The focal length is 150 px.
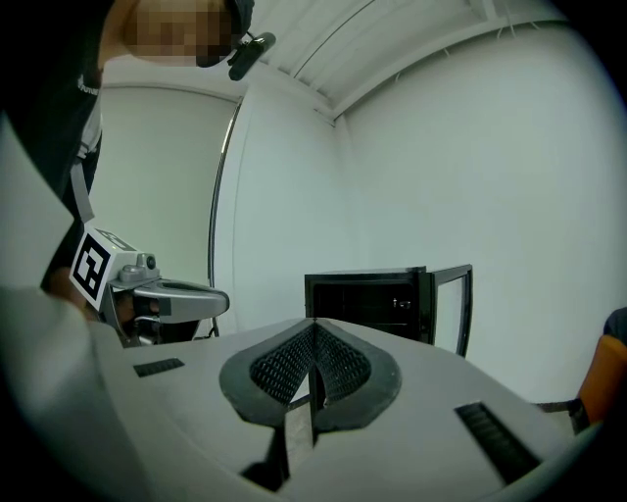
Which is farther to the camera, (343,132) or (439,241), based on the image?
(343,132)

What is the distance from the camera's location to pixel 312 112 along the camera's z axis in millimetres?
1276

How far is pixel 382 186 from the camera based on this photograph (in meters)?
1.081

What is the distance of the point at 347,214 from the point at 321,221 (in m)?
0.302

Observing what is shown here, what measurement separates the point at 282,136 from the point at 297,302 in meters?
1.269

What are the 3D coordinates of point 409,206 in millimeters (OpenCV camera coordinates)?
(672, -301, 941)

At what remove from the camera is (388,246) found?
1.038 metres

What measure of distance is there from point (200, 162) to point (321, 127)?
1223 millimetres

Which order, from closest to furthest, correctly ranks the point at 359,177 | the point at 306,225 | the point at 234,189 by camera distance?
the point at 234,189 < the point at 306,225 < the point at 359,177

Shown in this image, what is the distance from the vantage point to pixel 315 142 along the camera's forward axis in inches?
48.43

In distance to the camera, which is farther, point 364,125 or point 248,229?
point 364,125

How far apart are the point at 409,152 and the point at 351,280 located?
1142 mm

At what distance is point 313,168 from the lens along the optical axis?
45.73 inches

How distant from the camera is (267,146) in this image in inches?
36.83

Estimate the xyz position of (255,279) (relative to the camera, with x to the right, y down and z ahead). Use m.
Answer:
(-0.343, 0.181, 0.800)

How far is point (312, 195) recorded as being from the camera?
1119mm

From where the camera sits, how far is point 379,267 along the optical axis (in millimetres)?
1074
